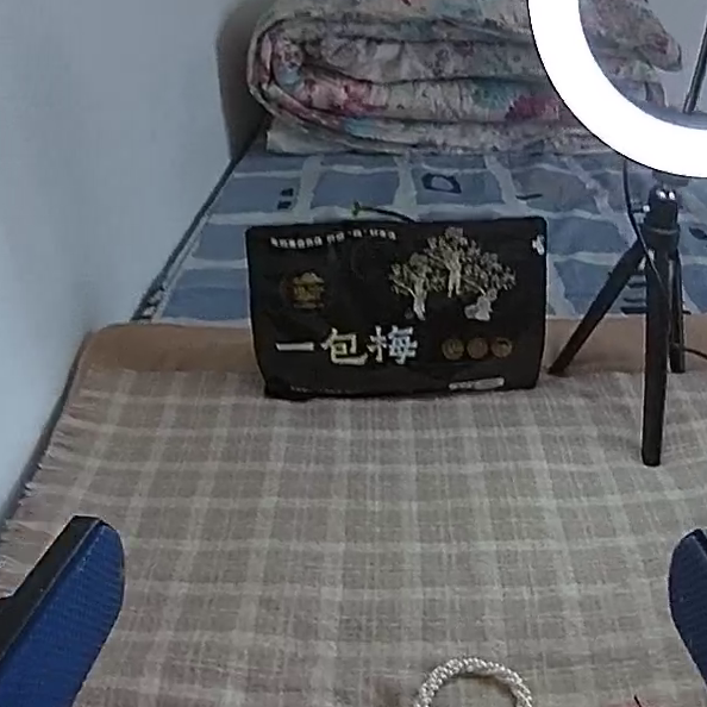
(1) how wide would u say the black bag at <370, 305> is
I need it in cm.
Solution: 14.1
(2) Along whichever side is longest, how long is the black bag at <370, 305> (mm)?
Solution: 236
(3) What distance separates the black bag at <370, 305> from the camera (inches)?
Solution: 22.9
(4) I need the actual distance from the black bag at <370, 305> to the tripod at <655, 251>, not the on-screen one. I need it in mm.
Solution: 225
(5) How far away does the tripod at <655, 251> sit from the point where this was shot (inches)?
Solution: 20.8
